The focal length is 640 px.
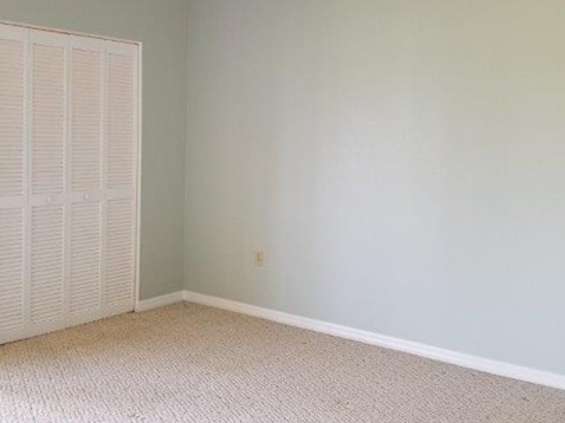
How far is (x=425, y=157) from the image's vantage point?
148 inches

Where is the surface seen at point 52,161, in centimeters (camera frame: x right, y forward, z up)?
(-149, 410, 32)

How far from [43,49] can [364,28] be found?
6.67 ft

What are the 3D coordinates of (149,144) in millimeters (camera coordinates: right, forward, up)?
(-988, 4697, 496)

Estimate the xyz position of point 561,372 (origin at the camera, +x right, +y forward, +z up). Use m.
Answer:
(1.46, 3.37, -0.84)

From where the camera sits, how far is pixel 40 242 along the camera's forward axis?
411 centimetres

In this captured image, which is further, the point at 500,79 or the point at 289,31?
the point at 289,31

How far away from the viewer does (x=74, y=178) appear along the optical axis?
4.25 meters

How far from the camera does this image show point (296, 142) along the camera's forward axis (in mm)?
4365

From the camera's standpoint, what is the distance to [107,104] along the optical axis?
439 cm

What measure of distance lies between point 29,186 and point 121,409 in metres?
1.65

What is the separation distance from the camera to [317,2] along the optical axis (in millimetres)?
4172

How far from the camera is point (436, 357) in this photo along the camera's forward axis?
3.82 m

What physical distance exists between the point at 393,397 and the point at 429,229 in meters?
1.03

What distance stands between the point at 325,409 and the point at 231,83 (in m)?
2.53

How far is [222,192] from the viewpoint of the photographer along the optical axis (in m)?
4.78

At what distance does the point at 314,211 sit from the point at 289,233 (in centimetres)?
27

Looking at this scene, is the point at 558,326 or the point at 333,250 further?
the point at 333,250

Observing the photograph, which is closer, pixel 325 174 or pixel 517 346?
pixel 517 346

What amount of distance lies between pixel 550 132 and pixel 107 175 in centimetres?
288

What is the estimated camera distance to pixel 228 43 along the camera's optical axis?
4657mm
